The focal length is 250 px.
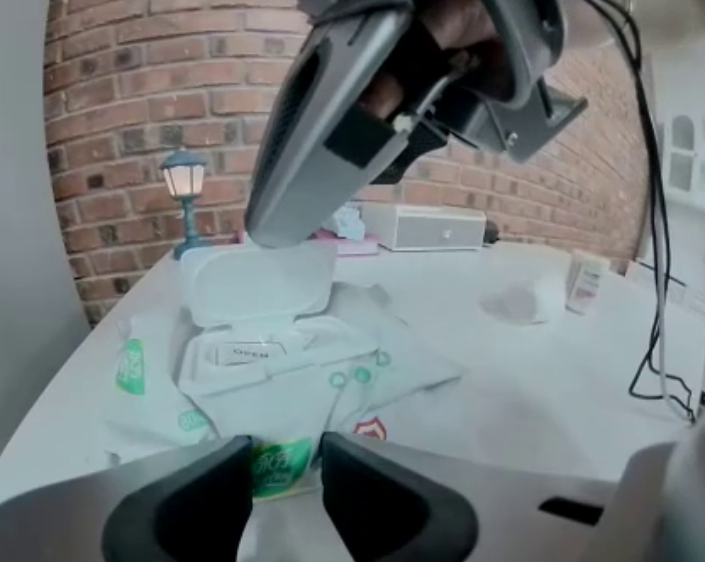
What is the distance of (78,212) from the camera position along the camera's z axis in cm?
32.7

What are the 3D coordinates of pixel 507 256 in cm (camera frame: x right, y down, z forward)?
(36.2, -6.2, 58.9)

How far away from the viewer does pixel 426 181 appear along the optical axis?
649mm

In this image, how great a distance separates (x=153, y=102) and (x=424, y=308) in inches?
22.50

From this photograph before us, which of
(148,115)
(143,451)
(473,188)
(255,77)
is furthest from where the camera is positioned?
(473,188)

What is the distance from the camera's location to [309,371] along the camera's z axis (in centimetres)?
10.7

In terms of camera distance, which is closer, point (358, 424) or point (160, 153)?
point (358, 424)

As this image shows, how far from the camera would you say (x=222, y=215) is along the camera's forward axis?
47.4 centimetres

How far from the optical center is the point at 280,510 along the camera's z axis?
0.078 metres

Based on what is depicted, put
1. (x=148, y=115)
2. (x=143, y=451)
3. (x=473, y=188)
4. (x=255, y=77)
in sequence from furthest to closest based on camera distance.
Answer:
(x=473, y=188)
(x=255, y=77)
(x=148, y=115)
(x=143, y=451)

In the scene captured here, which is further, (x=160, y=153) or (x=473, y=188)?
(x=473, y=188)

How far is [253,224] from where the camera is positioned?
107 millimetres

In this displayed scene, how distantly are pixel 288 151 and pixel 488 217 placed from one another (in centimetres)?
84.1

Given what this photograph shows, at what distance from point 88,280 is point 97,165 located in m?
0.252

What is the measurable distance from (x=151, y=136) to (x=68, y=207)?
230 mm

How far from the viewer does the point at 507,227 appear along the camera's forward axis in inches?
33.09

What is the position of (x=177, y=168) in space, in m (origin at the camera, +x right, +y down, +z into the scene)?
(-0.257, -0.185, 0.323)

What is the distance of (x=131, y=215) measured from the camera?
386mm

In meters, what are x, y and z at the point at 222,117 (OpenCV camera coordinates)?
(-0.227, -0.324, 0.413)

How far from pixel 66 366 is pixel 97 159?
1.490 feet

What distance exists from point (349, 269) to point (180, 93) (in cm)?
45.6

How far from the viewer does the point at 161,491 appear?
0.140 feet
